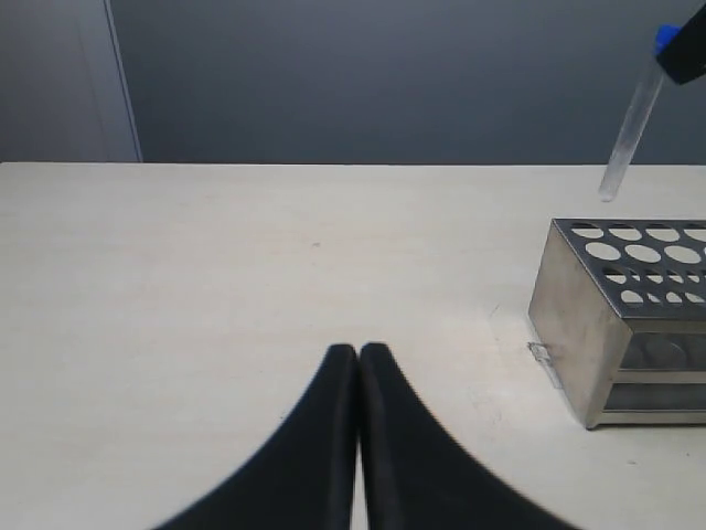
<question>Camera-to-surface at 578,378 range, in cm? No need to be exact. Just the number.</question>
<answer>35</answer>
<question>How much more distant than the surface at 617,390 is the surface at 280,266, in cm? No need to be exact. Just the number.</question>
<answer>17</answer>
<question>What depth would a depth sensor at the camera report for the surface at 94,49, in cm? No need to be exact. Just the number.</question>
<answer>87</answer>
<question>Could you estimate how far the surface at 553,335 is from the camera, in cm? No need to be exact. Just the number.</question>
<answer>39</answer>
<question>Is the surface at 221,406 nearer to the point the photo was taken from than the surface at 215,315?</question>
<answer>yes</answer>
